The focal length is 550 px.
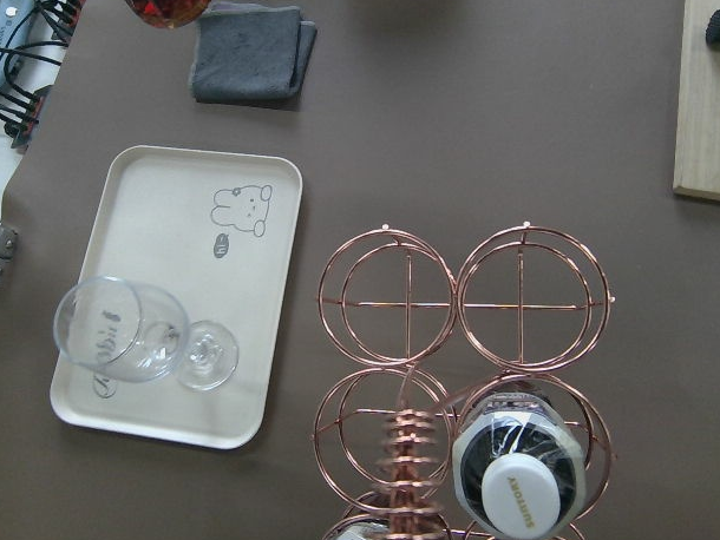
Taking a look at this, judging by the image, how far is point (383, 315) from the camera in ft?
1.808

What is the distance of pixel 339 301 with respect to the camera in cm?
55.9

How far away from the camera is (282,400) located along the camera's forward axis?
53.8cm

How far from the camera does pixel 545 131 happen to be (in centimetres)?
58.6

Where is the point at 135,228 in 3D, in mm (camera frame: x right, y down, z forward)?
(-246, -46, 598)

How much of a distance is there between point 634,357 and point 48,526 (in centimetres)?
58.5

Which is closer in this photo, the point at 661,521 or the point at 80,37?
the point at 661,521

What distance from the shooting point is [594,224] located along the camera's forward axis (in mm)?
555

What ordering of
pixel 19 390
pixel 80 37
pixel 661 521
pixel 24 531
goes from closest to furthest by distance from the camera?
1. pixel 661 521
2. pixel 24 531
3. pixel 19 390
4. pixel 80 37

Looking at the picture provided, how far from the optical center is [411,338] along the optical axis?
543 mm

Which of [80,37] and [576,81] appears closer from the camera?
[576,81]

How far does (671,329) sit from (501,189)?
210mm

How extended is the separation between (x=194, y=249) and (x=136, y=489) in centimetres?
24.6

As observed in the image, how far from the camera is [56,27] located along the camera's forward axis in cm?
73.8

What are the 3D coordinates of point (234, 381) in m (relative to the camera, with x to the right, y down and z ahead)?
(-0.125, 0.111, 0.544)

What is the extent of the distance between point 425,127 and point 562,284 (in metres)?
0.220

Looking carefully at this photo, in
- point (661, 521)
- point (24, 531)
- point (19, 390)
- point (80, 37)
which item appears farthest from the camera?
point (80, 37)

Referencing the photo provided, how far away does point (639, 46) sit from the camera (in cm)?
60.1

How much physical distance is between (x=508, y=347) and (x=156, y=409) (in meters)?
0.352

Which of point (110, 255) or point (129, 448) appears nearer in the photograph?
point (129, 448)

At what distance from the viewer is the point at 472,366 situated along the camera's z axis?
53.0 centimetres

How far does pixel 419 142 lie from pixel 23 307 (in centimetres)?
46.4

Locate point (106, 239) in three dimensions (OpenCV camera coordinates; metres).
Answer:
(-0.277, -0.033, 0.598)
